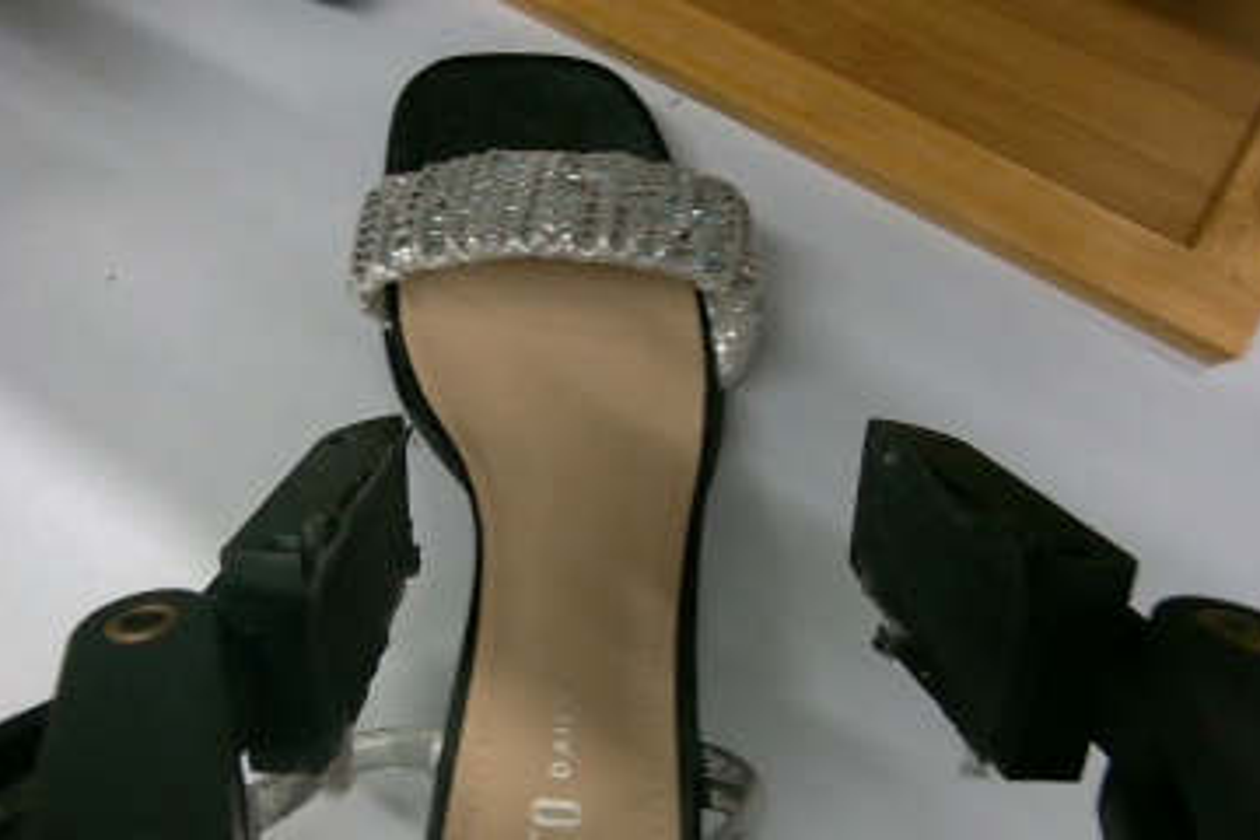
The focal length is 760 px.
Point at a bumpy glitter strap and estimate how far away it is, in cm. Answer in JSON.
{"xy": [610, 208], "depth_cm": 16.0}
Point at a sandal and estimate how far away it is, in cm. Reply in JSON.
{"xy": [568, 355], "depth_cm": 18.9}
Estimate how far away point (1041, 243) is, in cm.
19.3
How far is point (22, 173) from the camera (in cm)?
23.1
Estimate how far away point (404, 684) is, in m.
0.19
